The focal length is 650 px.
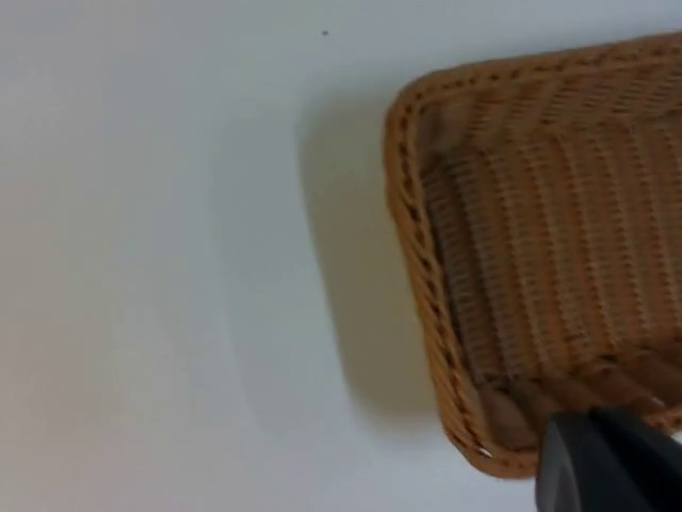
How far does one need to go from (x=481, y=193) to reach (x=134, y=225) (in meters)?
0.198

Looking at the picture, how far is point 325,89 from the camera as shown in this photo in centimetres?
38.5

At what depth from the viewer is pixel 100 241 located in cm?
35.3

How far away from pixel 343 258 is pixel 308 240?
0.075 feet

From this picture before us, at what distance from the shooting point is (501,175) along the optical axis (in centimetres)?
39.1

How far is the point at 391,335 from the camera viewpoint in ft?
1.235

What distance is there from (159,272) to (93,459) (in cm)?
10.1

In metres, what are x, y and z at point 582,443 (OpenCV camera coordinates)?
(0.036, 0.027, 0.101)

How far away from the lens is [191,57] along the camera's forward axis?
37.5 centimetres

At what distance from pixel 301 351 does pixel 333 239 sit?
66mm

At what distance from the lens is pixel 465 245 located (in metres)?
0.379

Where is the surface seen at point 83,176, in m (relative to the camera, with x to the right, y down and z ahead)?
(-0.141, -0.049, 0.356)

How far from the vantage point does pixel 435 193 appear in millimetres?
379

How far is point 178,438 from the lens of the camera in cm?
34.7

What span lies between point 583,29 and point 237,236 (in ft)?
0.835

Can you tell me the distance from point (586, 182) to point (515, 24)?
0.356ft

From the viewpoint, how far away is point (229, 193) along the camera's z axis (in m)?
0.369

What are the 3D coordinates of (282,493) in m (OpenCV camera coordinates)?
(-0.034, 0.122, 0.355)
